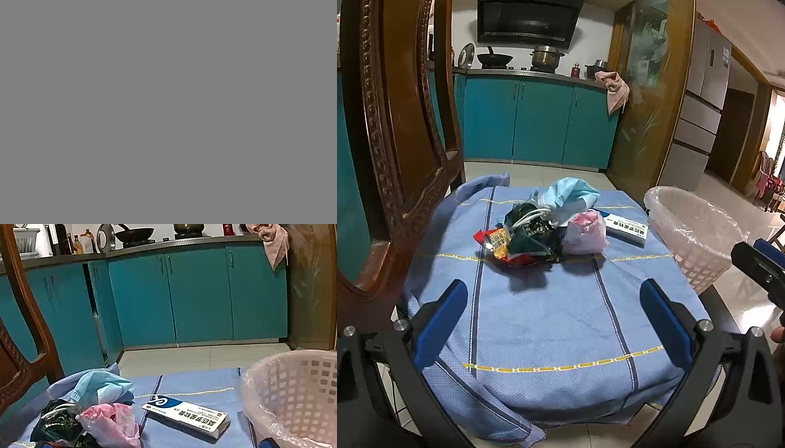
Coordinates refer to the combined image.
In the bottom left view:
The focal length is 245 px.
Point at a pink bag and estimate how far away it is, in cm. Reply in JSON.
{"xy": [113, 425], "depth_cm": 27.8}
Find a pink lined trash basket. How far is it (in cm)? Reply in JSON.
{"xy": [328, 417], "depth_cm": 40.1}
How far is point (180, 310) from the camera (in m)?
1.692
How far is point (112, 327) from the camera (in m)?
1.686
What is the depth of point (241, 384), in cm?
33.5
